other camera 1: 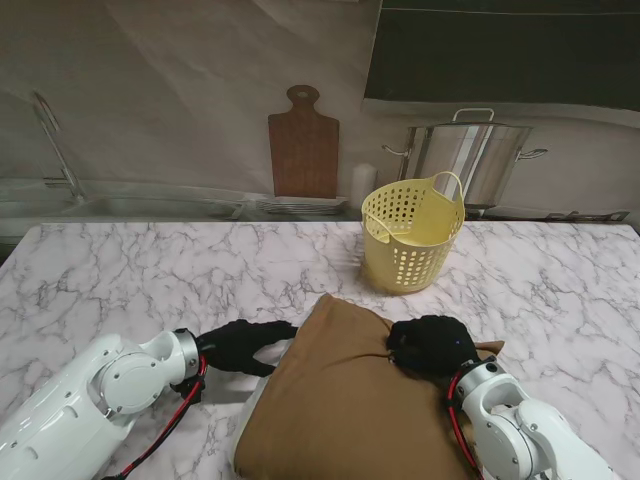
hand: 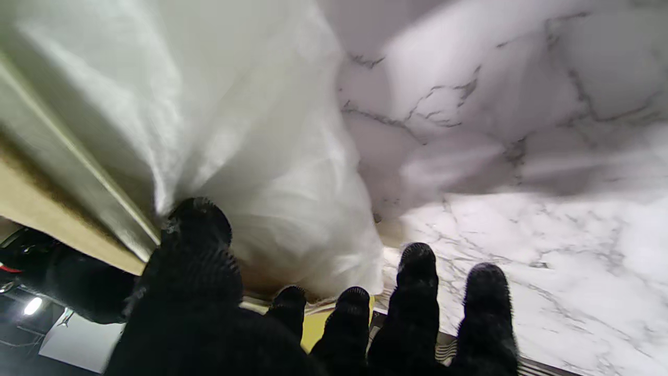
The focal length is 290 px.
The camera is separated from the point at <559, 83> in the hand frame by 10 cm.
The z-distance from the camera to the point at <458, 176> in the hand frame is 16 cm.
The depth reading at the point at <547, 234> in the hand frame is 17 cm.
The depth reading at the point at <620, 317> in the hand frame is 20 cm.
